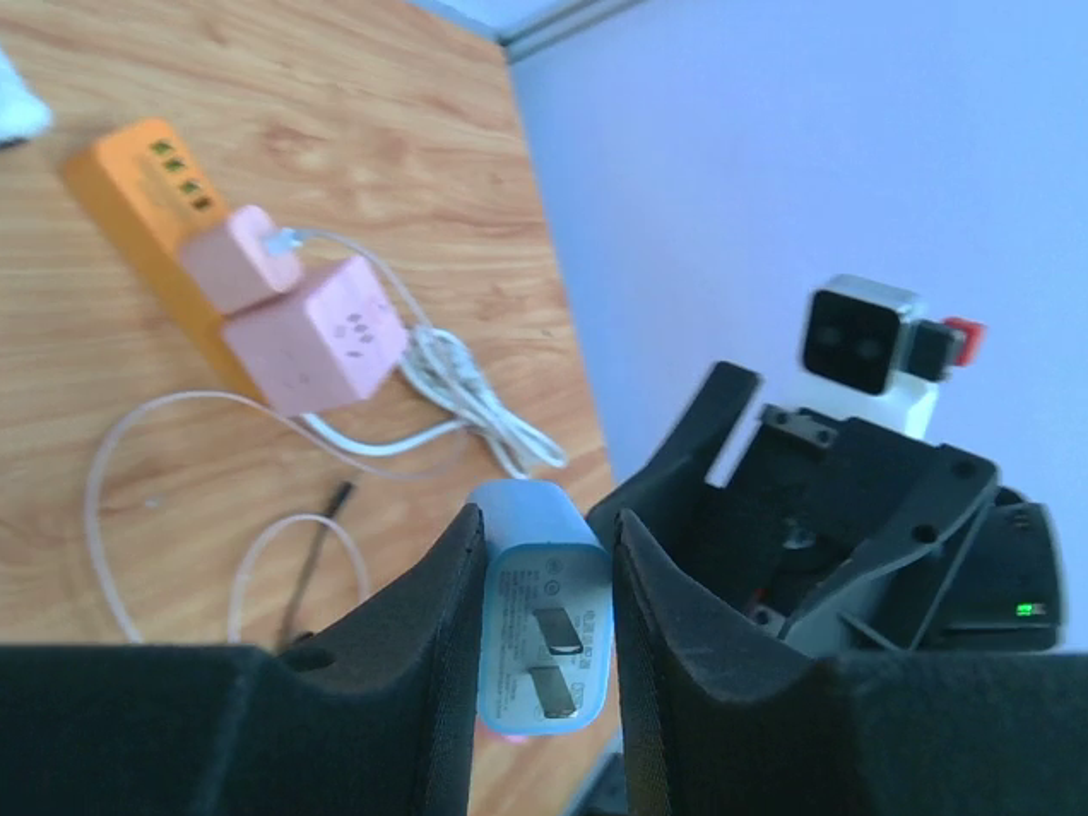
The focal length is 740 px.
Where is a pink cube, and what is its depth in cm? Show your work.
Location: (317, 342)
Endpoints: (256, 383), (391, 306)
Apparent span = sqrt((391 - 256)**2 + (383 - 306)**2) = 155 px
Real span ~ 8.1 cm
Distance = focal length * real span / apparent span = 740 * 8.1 / 155 = 38.7 cm
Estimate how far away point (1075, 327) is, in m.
0.657
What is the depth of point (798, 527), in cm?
29.8
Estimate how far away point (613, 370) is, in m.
0.863
